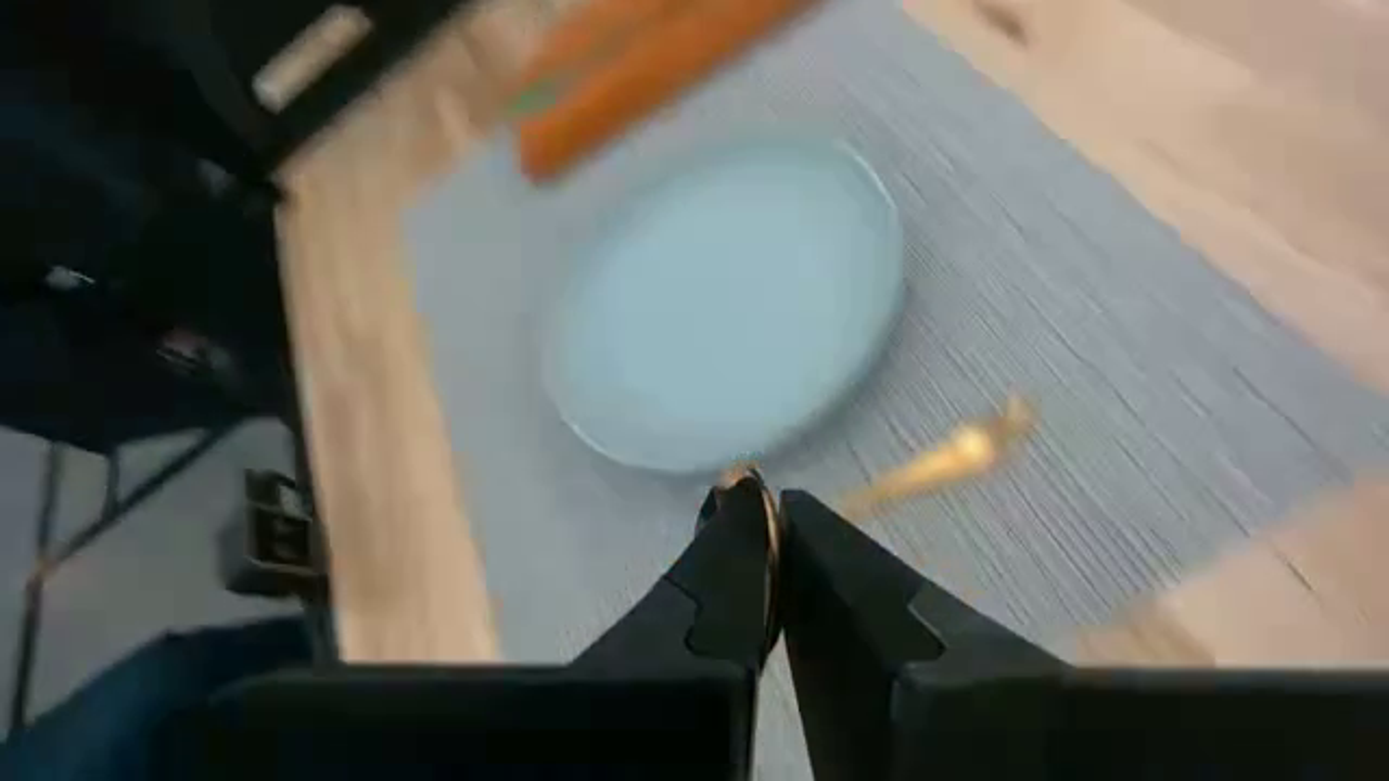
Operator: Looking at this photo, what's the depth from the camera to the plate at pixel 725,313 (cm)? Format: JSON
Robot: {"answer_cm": 36.8}
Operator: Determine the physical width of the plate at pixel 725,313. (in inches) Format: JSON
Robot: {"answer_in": 7.6}
